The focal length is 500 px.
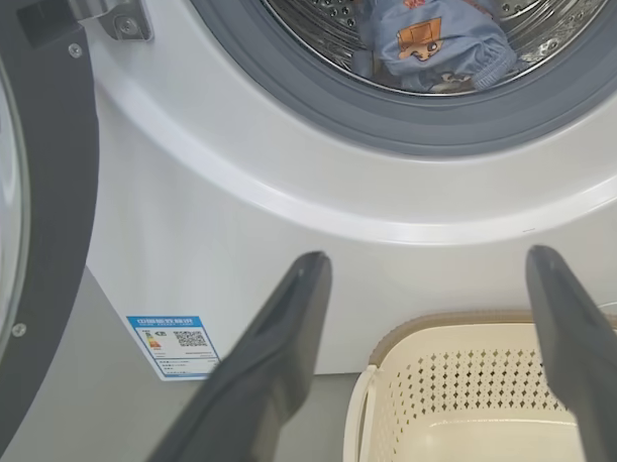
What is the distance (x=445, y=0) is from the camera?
357 millimetres

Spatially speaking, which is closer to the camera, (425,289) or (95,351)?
(425,289)

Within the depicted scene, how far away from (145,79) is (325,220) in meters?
0.154

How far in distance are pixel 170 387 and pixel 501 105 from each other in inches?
17.62

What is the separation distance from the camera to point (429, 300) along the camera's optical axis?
43.4 centimetres

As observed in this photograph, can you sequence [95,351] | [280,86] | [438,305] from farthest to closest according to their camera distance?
[95,351], [438,305], [280,86]

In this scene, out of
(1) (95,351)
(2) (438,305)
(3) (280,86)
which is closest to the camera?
(3) (280,86)

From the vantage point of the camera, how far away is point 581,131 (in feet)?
1.039

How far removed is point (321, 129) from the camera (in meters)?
0.346

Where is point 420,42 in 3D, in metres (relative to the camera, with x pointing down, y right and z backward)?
(-0.143, 0.082, -0.356)

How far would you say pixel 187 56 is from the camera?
319 millimetres

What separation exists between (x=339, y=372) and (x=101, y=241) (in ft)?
0.839

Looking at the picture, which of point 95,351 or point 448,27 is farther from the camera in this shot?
point 95,351

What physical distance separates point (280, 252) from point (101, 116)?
6.08 inches

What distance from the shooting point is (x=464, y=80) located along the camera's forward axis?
0.362m

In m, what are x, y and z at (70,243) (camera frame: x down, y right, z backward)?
(0.006, -0.125, -0.306)

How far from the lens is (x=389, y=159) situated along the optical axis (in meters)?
0.358

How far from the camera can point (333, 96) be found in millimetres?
329

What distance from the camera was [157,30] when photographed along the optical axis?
0.310 metres

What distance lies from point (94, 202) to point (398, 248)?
0.206 m

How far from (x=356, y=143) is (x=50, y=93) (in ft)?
0.581

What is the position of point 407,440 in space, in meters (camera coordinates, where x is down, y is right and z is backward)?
(0.196, 0.092, -0.472)
